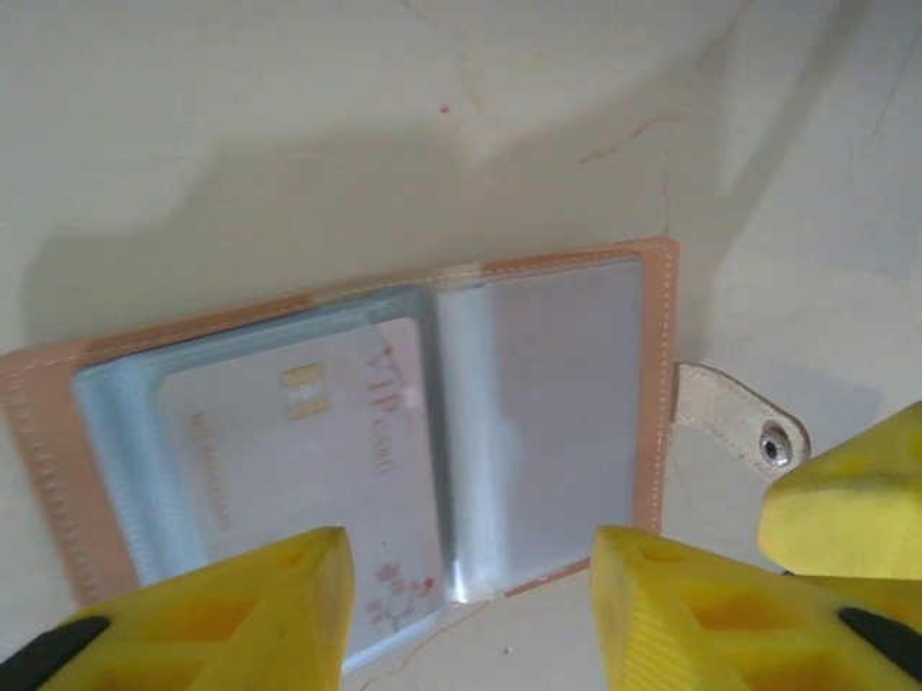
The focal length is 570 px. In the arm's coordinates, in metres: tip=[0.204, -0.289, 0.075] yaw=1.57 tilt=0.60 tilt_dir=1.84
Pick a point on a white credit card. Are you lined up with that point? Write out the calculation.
White credit card: pixel (296, 438)
Where the gripper would land if it went straight down: (362, 451)
Error right in the image ~ -0.015 m
Error up in the image ~ 0.007 m
Image right, in the arm's axes = (cos(yaw), sin(yaw)) = (cos(1.57), sin(1.57)) = (0.001, 1.000)
Image up, in the arm's axes = (-sin(yaw), cos(yaw)) = (-1.000, 0.001)
Move = error right * image right + error up * image up = -0.015 * (0.001, 1.000) + 0.007 * (-1.000, 0.001) = (-0.007, -0.015) m
Target = tip + move = (0.204, -0.289) + (-0.007, -0.015) = (0.197, -0.304) m
Distance to move = sqrt((-0.007)**2 + (-0.015)**2) = 0.017 m
Lined up (within 0.02 m)? 0.017 < 0.02, so yes
